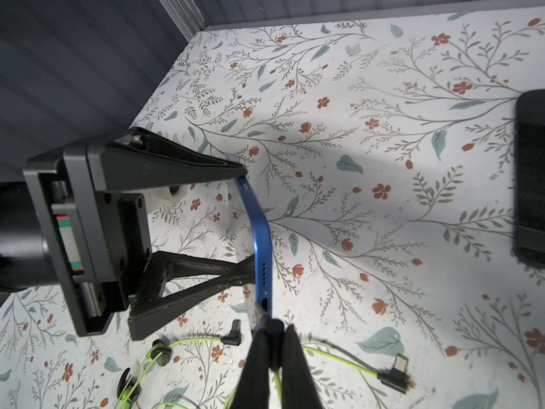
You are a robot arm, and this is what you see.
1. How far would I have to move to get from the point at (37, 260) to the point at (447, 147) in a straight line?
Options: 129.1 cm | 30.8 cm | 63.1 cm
30.8 cm
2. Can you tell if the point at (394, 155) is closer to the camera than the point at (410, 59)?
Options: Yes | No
Yes
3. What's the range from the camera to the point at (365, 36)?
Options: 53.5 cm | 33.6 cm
33.6 cm
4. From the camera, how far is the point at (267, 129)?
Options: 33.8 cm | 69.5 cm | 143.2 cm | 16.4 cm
33.8 cm
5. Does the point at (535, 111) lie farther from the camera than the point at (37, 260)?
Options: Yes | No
Yes
